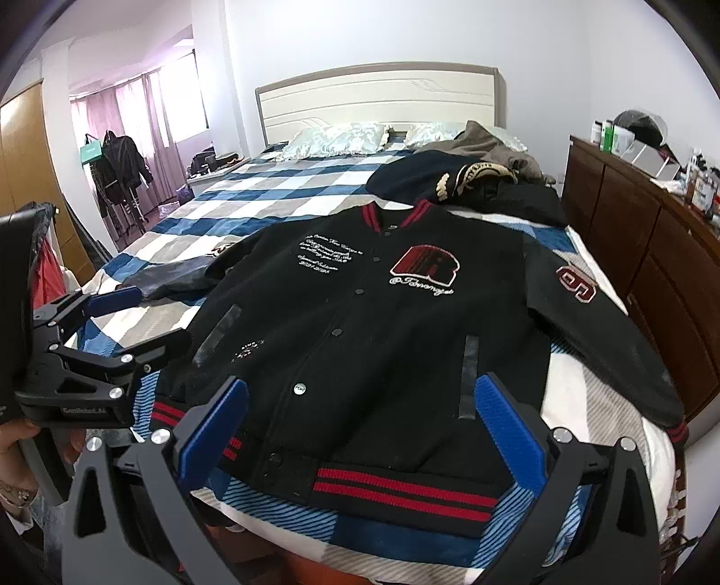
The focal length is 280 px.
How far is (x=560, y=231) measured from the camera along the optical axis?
59.3cm

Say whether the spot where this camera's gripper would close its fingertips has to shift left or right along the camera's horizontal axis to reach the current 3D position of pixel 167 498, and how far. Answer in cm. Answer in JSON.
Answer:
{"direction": "left", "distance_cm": 5.0}

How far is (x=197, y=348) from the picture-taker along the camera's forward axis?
0.391 m

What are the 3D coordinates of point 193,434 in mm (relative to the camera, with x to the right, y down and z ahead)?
(-56, 45, 73)

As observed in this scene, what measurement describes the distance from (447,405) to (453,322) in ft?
0.418

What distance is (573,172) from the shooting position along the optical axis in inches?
37.37

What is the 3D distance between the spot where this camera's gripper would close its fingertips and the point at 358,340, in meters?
0.241

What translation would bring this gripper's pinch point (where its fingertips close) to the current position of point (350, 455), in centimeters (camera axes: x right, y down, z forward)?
(-1.1, 13.0, 13.6)

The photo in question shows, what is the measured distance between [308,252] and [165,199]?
14.584 feet

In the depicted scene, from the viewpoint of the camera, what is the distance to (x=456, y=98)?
138.0 cm

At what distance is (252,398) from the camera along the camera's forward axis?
1.003ft

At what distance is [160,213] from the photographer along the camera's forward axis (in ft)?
9.061

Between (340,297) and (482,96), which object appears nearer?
(340,297)

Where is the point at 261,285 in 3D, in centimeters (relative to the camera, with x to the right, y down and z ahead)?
(-17.9, -2.7, 48.3)

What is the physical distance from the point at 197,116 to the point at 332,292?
4.560m

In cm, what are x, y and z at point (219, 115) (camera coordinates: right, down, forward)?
(-125.1, -164.4, 181.8)

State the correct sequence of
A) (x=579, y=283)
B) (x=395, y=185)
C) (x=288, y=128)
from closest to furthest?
1. (x=579, y=283)
2. (x=395, y=185)
3. (x=288, y=128)

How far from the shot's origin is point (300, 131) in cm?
172.4

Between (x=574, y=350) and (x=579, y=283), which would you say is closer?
(x=574, y=350)

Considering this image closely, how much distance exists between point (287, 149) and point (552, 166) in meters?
1.911

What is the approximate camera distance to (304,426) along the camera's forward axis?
27.9cm

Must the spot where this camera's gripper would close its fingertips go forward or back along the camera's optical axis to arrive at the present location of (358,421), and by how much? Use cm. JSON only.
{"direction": "forward", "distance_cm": 16.0}

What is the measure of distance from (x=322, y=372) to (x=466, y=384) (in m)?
0.178

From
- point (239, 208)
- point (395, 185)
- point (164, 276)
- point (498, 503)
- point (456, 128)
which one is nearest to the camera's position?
point (498, 503)

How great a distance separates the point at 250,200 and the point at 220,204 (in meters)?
0.165

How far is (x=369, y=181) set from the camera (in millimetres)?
930

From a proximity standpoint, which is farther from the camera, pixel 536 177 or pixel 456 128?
pixel 456 128
